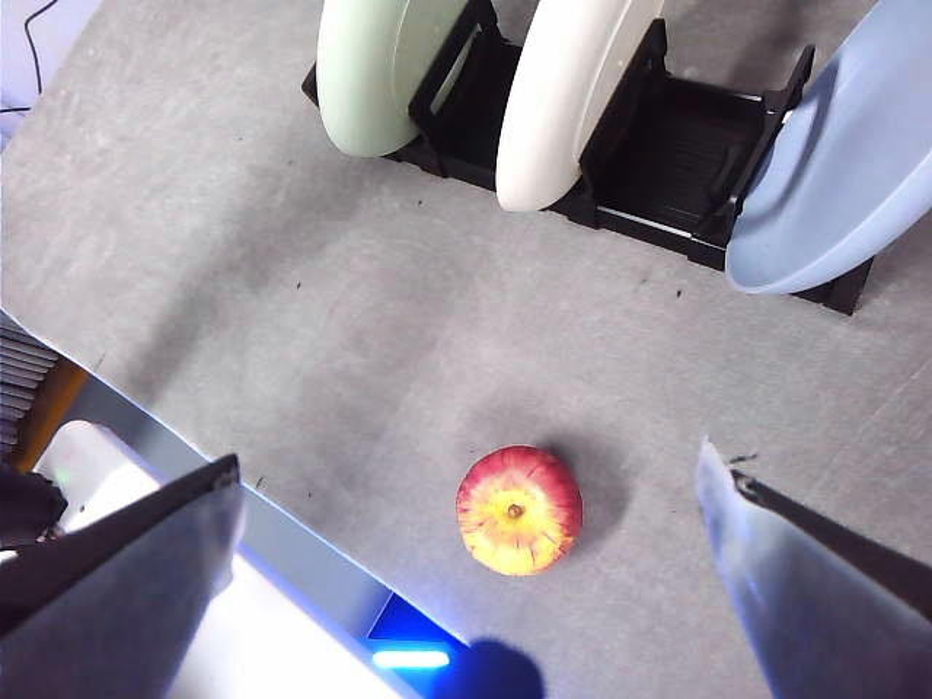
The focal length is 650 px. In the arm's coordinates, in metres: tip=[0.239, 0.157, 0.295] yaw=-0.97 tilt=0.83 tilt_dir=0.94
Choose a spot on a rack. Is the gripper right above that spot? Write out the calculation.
Rack: pixel (656, 146)
Where the gripper would land: (636, 573)
Gap right in the image: about 0.039 m
Gap up in the image: about 0.279 m
Image right, in the arm's axes = (cos(yaw), sin(yaw)) = (cos(-0.97), sin(-0.97)) = (0.565, -0.825)
Image up, in the arm's axes = (-sin(yaw), cos(yaw)) = (0.825, 0.565)
Move = gap right * image right + gap up * image up = 0.039 * (0.565, -0.825) + 0.279 * (0.825, 0.565) = (0.252, 0.125) m
Target = tip + move = (0.239, 0.157) + (0.252, 0.125) = (0.491, 0.282) m
Length of the move = sqrt(0.252^2 + 0.125^2) = 0.281 m
Lined up (within 0.02 m)? 0.281 >= 0.02, so no
